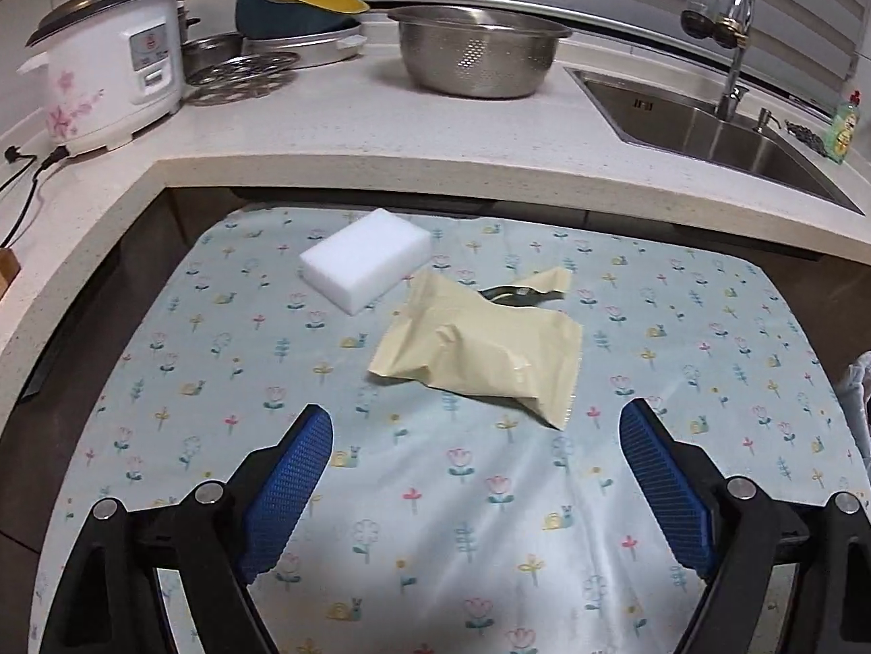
### In a nearest-first ordering of the crumpled tan wrapper and the steel colander by distance from the camera, would placing the steel colander first be wrong or correct? Return JSON.
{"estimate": "wrong"}

### Which is safer from a crop that removes the top part of the photo, the crumpled tan wrapper or the steel colander? Return JSON.
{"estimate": "the crumpled tan wrapper"}

### Suppose the crumpled tan wrapper were placed in the steel colander's spot. Would it appear smaller in the camera image than it does now? Return JSON.
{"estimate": "yes"}

